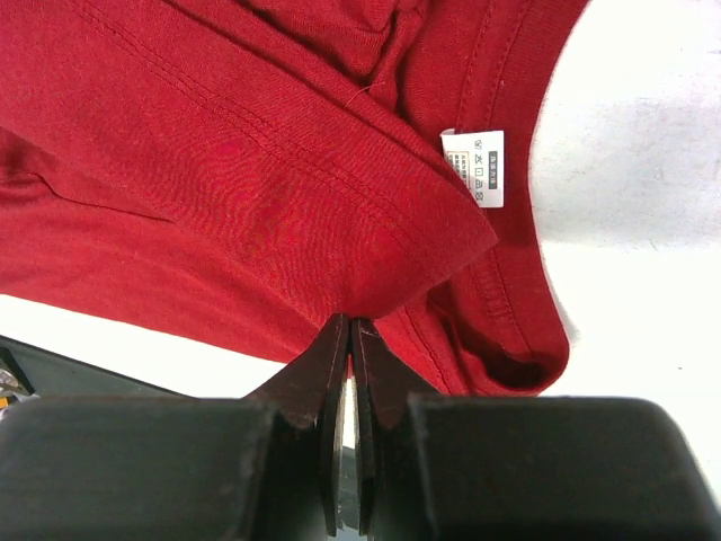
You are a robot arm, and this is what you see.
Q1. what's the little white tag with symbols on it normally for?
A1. it normally tells you how to wash and care for the fabric item.

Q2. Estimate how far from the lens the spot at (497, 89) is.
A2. 13.4 centimeters.

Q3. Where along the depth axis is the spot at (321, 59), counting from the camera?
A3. 14.6 centimeters.

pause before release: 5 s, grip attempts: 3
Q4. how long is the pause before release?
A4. 5 seconds

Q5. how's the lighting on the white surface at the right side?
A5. it's bright, with the white surface looking nearly washed out in places.

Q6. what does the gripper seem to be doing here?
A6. it seems to be handling or folding a piece of red fabric on a white surface.

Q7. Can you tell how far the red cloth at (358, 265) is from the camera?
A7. 15.6 centimeters.

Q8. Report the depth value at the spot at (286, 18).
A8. 14.3 centimeters.

